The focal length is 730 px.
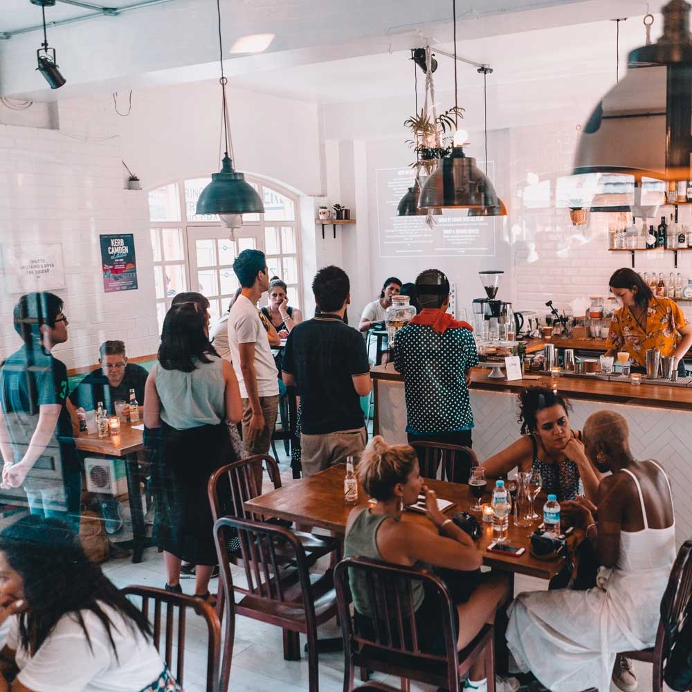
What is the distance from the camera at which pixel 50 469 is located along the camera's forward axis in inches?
182

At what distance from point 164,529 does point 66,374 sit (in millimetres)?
1068

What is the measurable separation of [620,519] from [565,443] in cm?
62

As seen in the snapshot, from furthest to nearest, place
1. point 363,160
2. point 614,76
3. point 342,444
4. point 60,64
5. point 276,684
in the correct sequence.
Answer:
point 363,160 > point 614,76 > point 60,64 > point 342,444 > point 276,684

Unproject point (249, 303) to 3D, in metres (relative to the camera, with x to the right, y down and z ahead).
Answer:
(-0.58, -0.26, 4.39)

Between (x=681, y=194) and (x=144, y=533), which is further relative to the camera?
(x=681, y=194)

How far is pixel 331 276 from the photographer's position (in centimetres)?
378

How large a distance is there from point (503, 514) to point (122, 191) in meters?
4.75

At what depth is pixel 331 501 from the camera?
128 inches

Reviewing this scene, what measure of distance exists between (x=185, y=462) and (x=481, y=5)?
9.07 ft

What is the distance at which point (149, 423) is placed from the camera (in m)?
3.81

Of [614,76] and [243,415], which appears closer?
[243,415]

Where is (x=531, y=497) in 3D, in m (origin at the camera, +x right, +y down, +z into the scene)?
(0.76, 0.62, 3.02)

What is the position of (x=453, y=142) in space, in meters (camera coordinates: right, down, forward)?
(0.58, -1.10, 3.93)

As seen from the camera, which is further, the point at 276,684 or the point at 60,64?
the point at 60,64

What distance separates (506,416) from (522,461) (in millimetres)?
1252

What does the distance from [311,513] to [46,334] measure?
2.45 metres

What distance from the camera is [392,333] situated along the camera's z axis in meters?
5.12

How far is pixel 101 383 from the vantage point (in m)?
5.20

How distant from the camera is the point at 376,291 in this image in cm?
977

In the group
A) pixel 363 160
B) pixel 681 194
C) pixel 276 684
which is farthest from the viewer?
pixel 363 160

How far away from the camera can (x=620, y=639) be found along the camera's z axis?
8.58 feet

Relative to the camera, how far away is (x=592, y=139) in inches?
50.5
